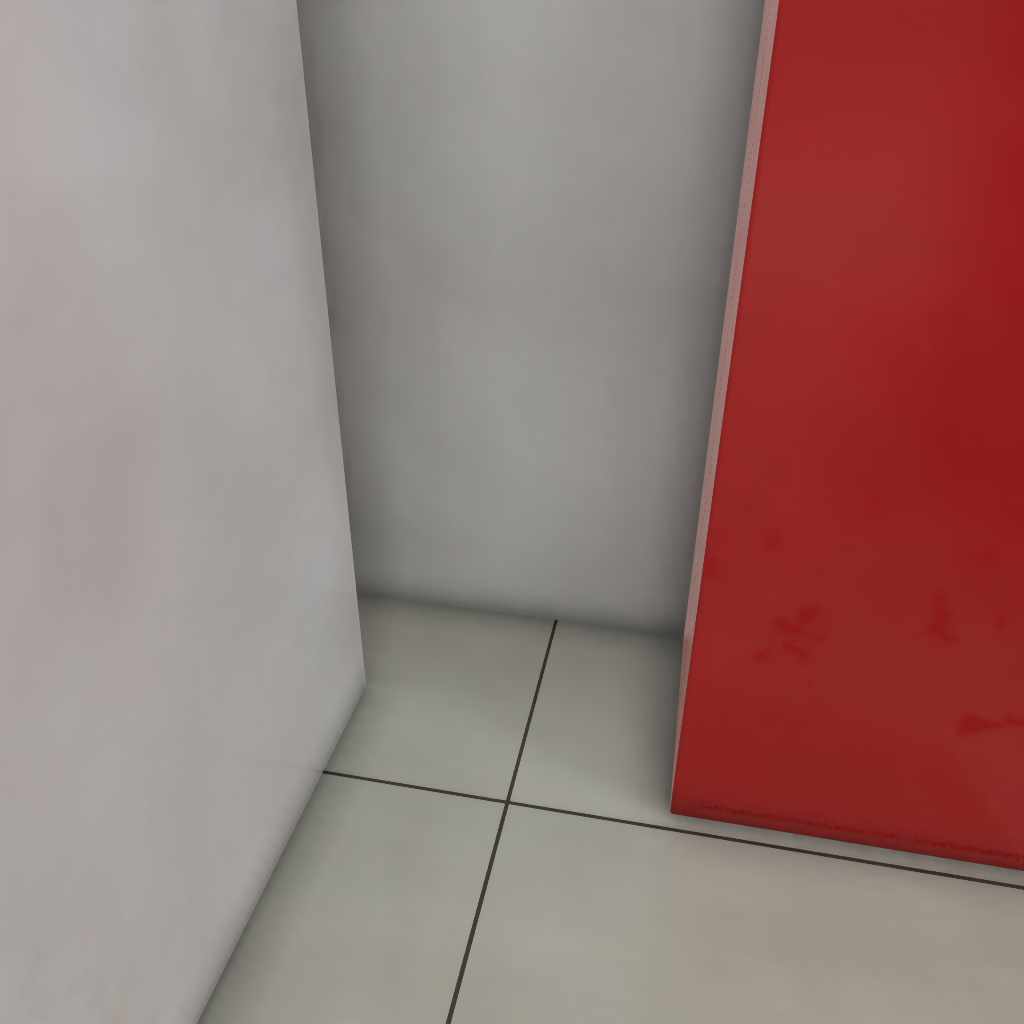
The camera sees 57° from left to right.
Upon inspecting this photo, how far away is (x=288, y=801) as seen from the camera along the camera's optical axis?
750 millimetres

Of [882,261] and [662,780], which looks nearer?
[882,261]

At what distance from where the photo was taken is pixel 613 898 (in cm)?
71.6

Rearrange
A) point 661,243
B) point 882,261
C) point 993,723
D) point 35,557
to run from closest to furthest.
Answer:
point 35,557 < point 882,261 < point 993,723 < point 661,243

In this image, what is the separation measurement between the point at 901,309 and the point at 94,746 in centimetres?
49.8

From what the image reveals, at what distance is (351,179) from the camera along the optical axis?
0.81 metres

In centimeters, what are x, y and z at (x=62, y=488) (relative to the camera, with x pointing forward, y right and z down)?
(43.2, -20.7, -1.1)

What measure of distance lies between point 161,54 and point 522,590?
640 mm

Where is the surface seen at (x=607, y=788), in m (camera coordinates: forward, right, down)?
(0.808, 0.082, 0.238)

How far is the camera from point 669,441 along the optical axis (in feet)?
2.86

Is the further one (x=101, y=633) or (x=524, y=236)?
(x=524, y=236)

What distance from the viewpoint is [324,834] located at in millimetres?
765

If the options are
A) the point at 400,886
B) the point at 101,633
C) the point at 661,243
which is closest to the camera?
the point at 101,633

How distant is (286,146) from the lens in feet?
2.03

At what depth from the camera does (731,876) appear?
733 mm

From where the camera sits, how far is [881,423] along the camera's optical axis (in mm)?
573

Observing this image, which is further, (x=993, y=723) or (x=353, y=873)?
(x=353, y=873)

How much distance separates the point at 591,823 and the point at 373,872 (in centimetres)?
18.0

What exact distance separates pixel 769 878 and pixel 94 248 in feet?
2.10

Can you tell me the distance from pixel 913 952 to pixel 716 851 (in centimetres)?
15.3

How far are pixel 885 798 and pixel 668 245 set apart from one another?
47.4cm

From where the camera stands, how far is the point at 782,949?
2.232 feet

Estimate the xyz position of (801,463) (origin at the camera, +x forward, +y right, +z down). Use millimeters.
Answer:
(597, 184, -31)
